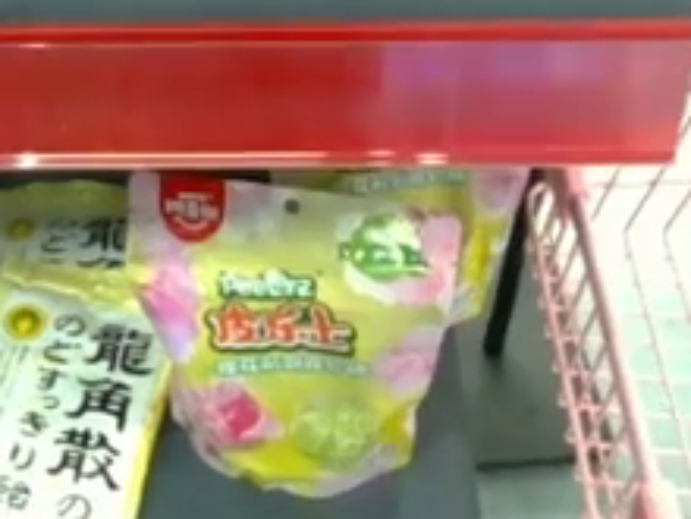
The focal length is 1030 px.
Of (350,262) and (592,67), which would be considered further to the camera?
(350,262)

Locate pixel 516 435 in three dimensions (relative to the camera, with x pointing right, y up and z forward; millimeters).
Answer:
(180, -188, 1162)

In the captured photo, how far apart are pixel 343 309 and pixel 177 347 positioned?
97 millimetres

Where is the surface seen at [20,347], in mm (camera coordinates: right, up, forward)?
(-206, -56, 639)

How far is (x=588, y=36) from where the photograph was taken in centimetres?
27.2

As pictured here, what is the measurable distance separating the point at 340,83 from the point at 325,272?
255 millimetres

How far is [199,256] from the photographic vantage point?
1.733ft

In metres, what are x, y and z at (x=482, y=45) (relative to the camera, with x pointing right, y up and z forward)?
(0.035, 0.056, 0.270)

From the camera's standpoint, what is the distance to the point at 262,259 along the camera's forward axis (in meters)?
0.524

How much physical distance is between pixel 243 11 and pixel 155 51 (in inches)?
1.00

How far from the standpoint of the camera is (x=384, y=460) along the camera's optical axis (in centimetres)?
62.7

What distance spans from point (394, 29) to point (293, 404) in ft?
1.112

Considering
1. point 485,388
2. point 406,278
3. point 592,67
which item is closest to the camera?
point 592,67

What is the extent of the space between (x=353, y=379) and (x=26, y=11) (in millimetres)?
335

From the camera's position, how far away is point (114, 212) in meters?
0.717

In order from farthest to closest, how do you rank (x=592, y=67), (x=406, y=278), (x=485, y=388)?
(x=485, y=388), (x=406, y=278), (x=592, y=67)

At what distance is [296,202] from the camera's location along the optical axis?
1.704 ft

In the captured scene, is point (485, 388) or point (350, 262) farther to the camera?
point (485, 388)

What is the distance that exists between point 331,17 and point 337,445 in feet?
1.207

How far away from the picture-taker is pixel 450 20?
0.268 metres

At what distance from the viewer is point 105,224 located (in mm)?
707

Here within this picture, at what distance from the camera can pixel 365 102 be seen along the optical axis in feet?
0.900
